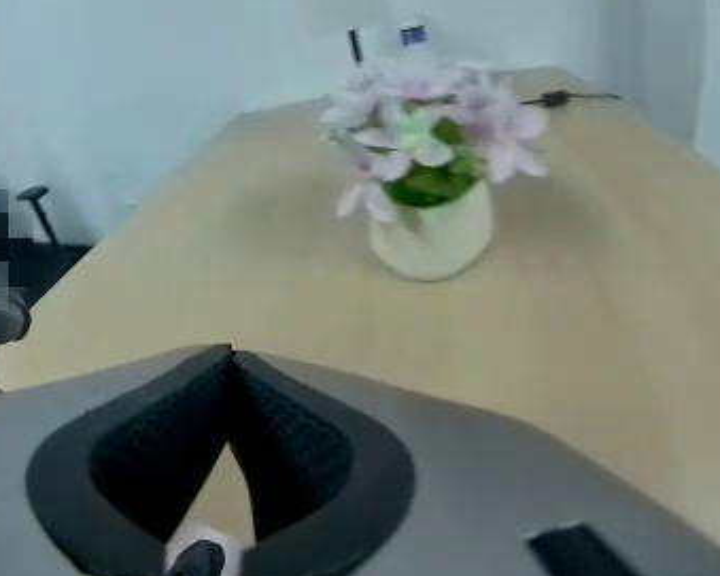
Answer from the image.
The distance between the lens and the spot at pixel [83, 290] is 35.0 cm.
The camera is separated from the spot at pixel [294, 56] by 78.3 cm.
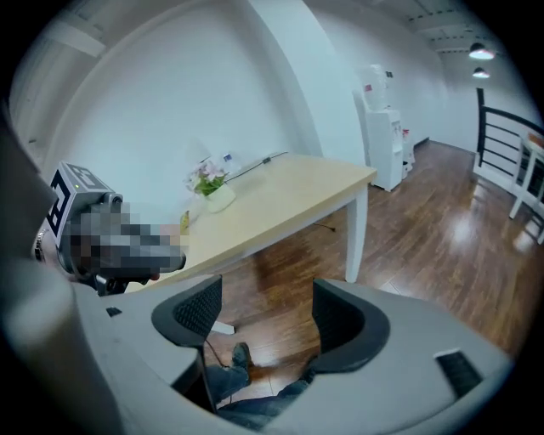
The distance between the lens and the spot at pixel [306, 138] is 103.9 cm.
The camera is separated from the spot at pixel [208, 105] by 80.3 cm.
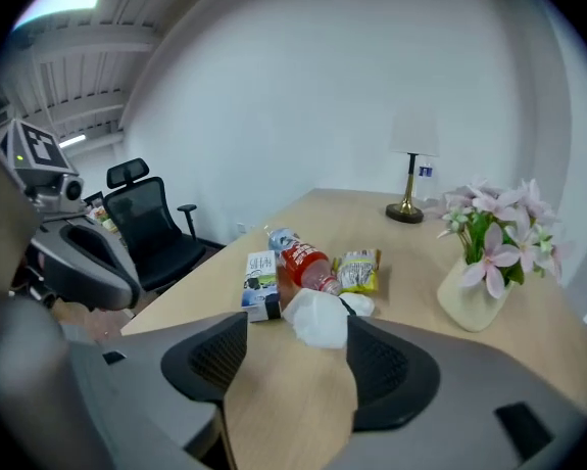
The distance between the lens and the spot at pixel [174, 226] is 112.1 cm.
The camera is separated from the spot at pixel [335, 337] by 13.8 cm.
